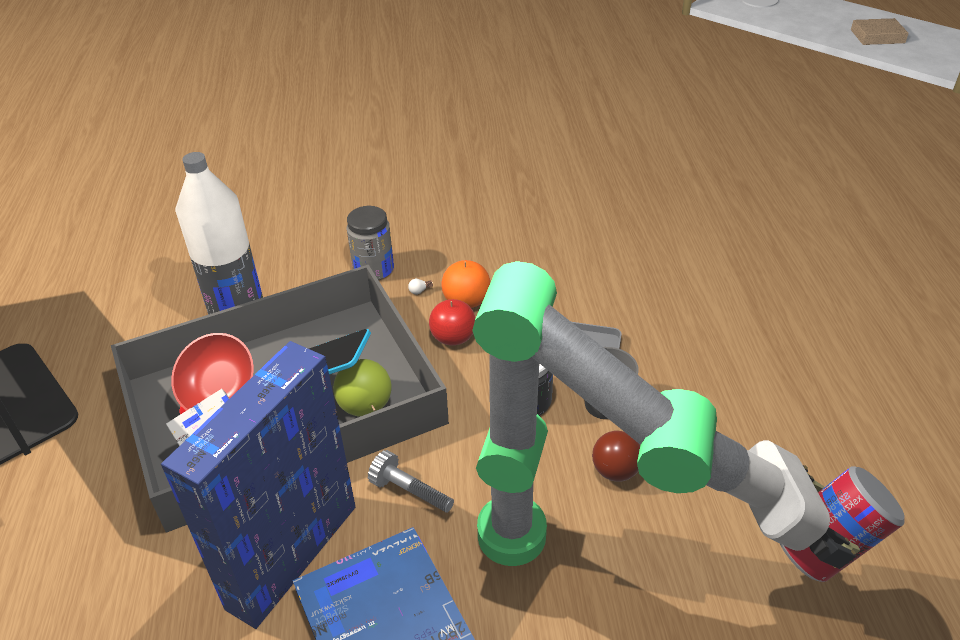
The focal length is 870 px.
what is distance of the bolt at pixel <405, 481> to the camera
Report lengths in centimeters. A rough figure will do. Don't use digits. one hundred thirteen centimetres
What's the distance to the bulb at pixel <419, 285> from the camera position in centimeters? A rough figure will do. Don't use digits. one hundred forty-three centimetres
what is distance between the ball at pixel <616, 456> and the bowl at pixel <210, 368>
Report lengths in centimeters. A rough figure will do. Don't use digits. fifty-eight centimetres
